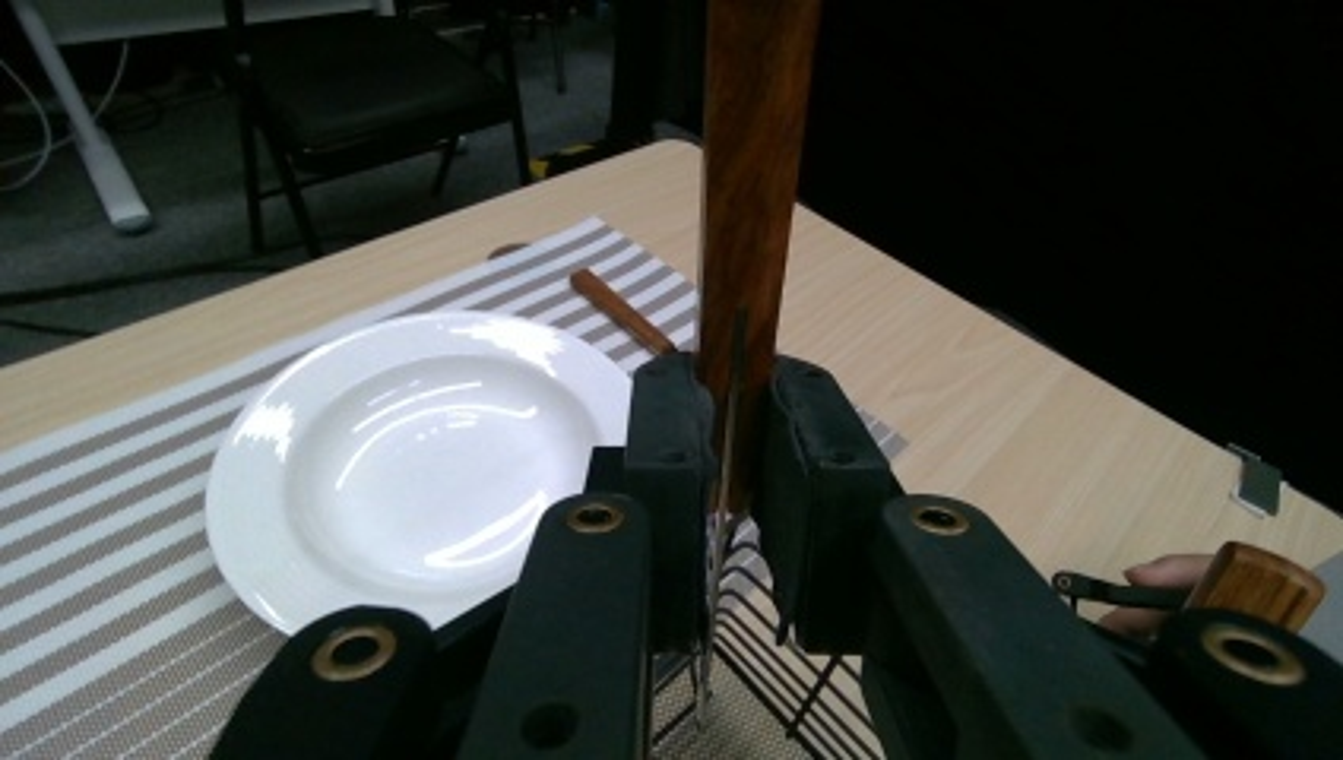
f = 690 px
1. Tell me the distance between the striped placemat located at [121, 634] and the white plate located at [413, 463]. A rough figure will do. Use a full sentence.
Going straight from the striped placemat located at [121, 634] to the white plate located at [413, 463] covers 14 centimeters.
